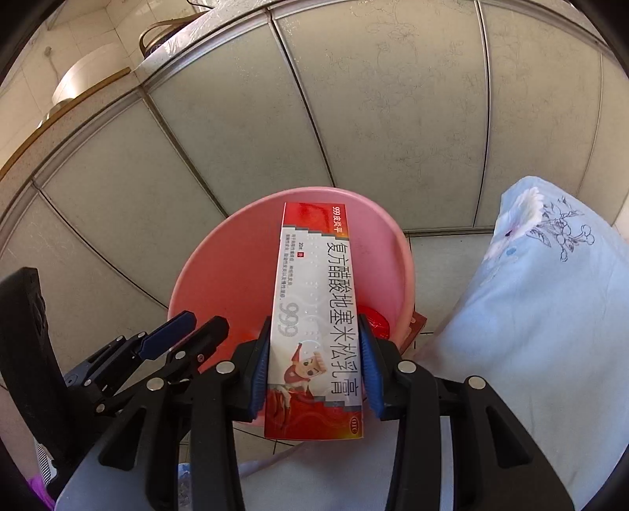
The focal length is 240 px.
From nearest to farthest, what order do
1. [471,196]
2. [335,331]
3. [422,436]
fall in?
[422,436] < [335,331] < [471,196]

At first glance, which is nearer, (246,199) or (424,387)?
(424,387)

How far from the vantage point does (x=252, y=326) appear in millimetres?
310

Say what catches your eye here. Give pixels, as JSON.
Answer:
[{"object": "white rice cooker", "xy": [89, 79]}]

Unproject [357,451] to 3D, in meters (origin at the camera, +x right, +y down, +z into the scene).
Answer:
(0.023, 0.104, 0.100)

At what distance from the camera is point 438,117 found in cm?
39.4

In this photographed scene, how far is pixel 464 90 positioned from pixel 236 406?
564 mm

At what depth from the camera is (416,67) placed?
318 mm

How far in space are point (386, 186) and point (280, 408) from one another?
585 millimetres

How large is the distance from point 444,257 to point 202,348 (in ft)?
2.284

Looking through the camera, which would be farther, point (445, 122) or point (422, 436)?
point (445, 122)

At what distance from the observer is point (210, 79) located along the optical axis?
38.6 cm

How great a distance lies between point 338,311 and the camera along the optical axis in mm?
108

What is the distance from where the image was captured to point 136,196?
0.434m

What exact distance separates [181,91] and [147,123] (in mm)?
121

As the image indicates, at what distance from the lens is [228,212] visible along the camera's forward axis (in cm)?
74.6

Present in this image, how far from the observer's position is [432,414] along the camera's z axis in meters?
0.052

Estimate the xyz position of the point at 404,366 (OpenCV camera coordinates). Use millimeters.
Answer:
(32, 38, 76)
